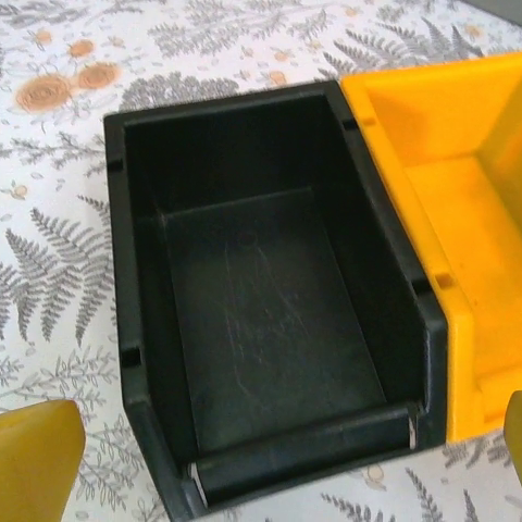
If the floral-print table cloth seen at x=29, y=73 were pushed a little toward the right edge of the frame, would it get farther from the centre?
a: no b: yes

a

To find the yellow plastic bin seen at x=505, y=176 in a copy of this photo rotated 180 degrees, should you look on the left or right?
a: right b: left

b

